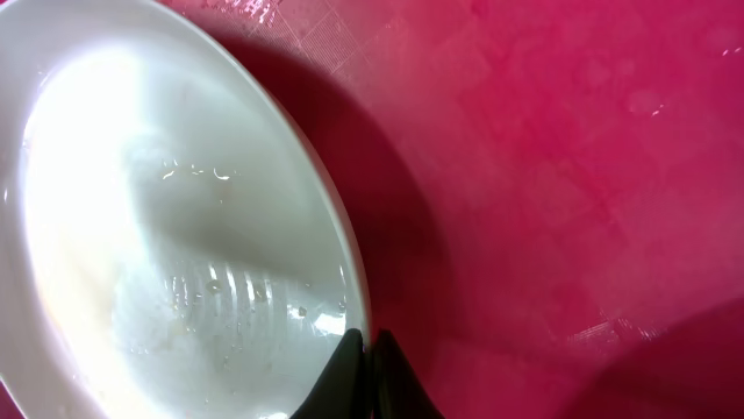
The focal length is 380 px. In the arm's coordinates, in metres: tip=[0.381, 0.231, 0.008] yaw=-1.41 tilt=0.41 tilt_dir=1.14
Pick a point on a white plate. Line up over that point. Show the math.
White plate: pixel (184, 291)
Going straight down, the gripper lands at: (385, 319)
Gap right in the picture ≈ -0.072 m
Gap up in the picture ≈ -0.001 m
Picture right, in the arm's axes = (cos(yaw), sin(yaw)) = (cos(-1.41), sin(-1.41)) = (0.160, -0.987)
Picture up, in the arm's axes = (-sin(yaw), cos(yaw)) = (0.987, 0.160)
Move = gap right × picture right + gap up × picture up = -0.072 × (0.160, -0.987) + (-0.001) × (0.987, 0.160) = (-0.013, 0.071) m
New position = tip + move = (0.381, 0.231) + (-0.013, 0.071) = (0.368, 0.302) m
Distance to move = √((-0.013)² + 0.071²) = 0.072 m
Lined up before moving (within 0.02 m)? 0.072 ≥ 0.02, so no
